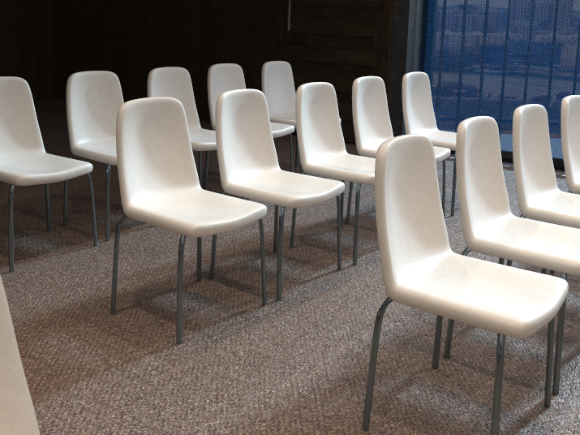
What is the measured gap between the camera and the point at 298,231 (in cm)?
427

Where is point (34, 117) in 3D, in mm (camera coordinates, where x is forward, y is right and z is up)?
(3915, -1414, 555)

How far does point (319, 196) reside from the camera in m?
3.29

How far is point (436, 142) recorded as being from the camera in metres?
4.69

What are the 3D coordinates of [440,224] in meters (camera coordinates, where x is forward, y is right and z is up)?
(2.48, 0.52, -0.02)

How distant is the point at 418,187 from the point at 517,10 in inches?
166

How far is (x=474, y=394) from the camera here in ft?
8.36

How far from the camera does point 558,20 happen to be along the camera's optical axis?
19.0ft

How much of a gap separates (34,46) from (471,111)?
606 centimetres

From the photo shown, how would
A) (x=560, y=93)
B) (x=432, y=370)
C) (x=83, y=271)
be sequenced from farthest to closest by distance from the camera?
(x=560, y=93), (x=83, y=271), (x=432, y=370)

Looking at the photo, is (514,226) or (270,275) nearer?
(514,226)

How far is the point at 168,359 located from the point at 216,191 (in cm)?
252

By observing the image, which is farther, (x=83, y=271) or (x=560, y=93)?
(x=560, y=93)

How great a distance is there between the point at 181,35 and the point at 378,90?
4.25 metres

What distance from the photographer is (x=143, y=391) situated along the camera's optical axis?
251 cm

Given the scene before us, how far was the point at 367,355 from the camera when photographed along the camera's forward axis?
9.19ft

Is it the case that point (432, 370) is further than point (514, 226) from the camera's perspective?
No

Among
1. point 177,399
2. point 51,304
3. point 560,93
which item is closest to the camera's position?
point 177,399

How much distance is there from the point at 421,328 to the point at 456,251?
3.53ft

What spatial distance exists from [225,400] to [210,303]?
2.66 ft

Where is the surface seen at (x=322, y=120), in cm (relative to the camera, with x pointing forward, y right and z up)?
(407, 19, 56)

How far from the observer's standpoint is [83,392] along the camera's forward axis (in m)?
2.49

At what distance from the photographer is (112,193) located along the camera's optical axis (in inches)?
197
